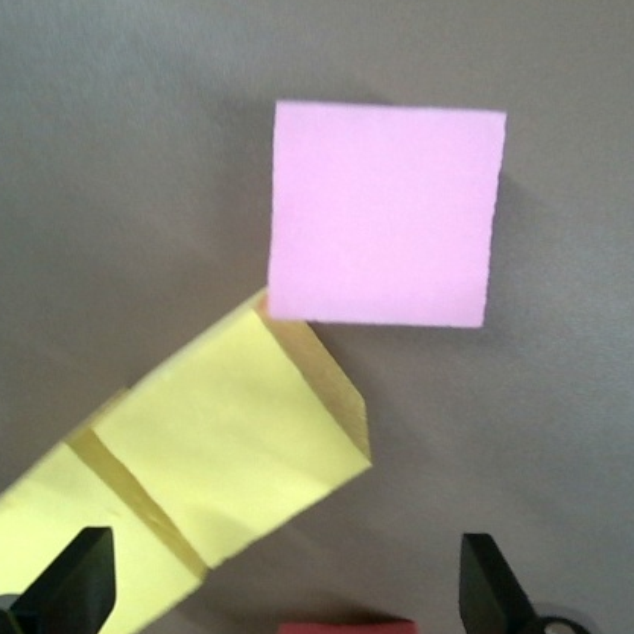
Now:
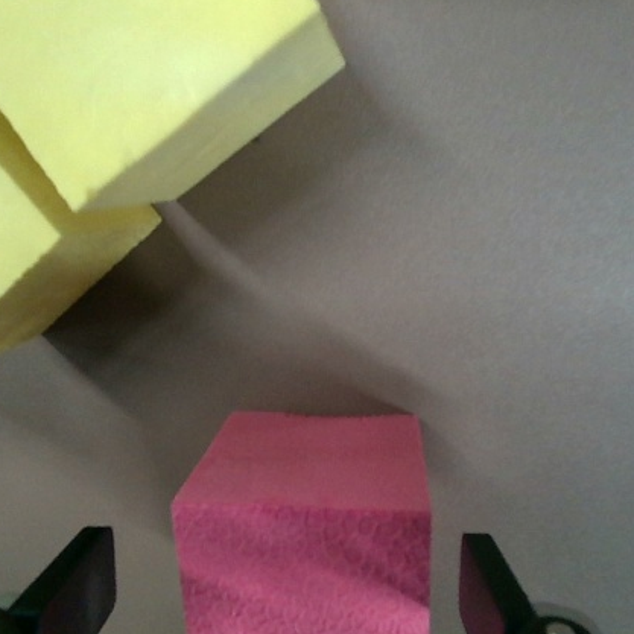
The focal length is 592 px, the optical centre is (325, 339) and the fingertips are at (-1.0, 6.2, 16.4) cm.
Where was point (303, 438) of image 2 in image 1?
out of view
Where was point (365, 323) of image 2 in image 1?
[377, 563]
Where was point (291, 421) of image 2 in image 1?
out of view
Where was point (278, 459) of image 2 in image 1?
out of view
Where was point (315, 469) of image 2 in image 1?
out of view
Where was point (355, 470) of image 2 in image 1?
out of view
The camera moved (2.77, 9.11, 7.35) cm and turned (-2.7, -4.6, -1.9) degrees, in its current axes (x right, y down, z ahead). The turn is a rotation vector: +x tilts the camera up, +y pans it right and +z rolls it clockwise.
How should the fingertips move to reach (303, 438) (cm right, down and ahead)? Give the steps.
In image 1: out of view, so can't triangulate
Estimated depth ≈ 17.2 cm
Right of the camera = (x - centre x) * depth / focal length = (303 - 325) * 17.2 / 592 = -0.6 cm
Down from the camera = (y - centre y) * depth / focal length = (438 - 339) * 17.2 / 592 = 2.9 cm
From the fingertips = (right, down, depth) - fingertips = (-0.6, 2.9, 17.2) - (-1.0, 6.2, 16.4) = (0.4, -3.3, 0.8) cm
Is that point where the fingertips would close? no
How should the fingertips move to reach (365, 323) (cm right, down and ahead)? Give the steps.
In image 1: (377, 563)
Lens distortion: small
With the camera's turn undone = (377, 563) rotated by (2.7, 4.6, 1.9) degrees = (417, 536)
Shift in y = 536 - 323 = 213 px
Pixels from centre = 536 - 339 = 197 px
Depth = (focal length * move down - pixels from centre * move ahead) / shift = (592 * 9.11 - 197 * 7.35) / 213 = (5393.12 - 1447.95) / 213 = 3945.17 / 213 = 18.5 cm
Right of the camera = (x - centre x) * depth / focal length = (365 - 325) * 18.5 / 592 = 1.2 cm
Down from the camera = (y - centre y) * depth / focal length = (323 - 339) * 18.5 / 592 = -0.5 cm
From the fingertips = (right, down, depth) - fingertips = (1.2, -0.5, 18.5) - (-1.0, 6.2, 16.4) = (2.2, -6.7, 2.1) cm
Is that point where the fingertips would close? no
